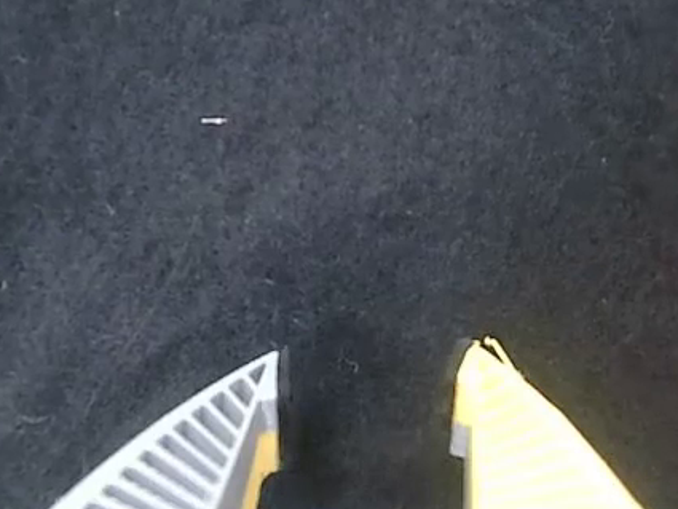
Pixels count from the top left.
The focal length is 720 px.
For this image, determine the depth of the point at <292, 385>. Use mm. Roughly 138 mm from the viewpoint.
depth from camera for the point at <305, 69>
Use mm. 139 mm from the camera.
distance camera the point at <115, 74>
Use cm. The depth is 13.6 cm.
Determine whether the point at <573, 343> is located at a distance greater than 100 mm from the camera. yes
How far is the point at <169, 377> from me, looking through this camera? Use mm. Roughly 135 mm.
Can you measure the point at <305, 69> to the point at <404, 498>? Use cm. I get 8.5 cm.
